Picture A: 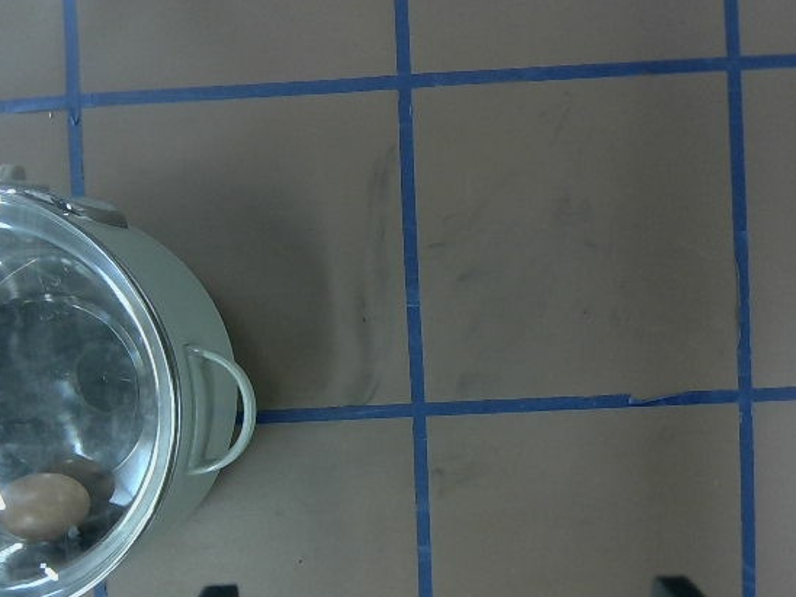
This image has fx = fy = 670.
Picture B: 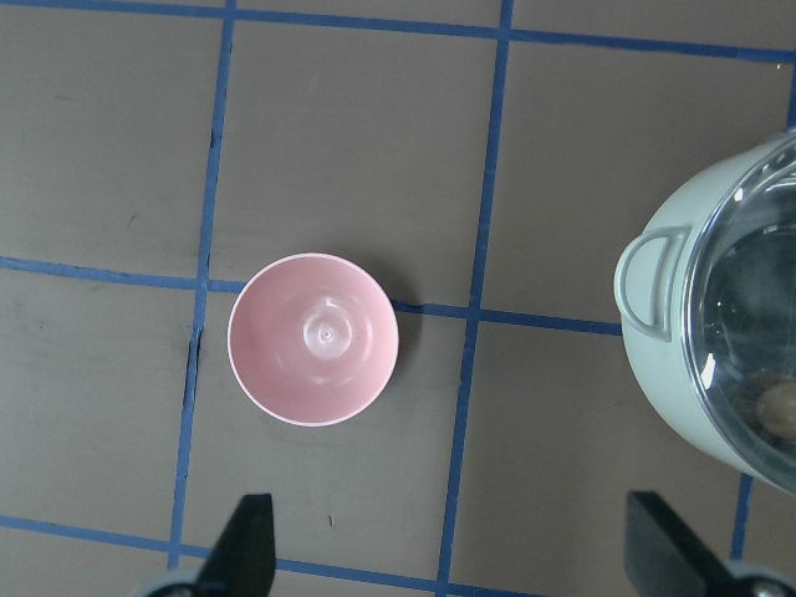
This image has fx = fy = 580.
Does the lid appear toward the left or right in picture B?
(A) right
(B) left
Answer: A
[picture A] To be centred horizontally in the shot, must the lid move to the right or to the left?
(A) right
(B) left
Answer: A
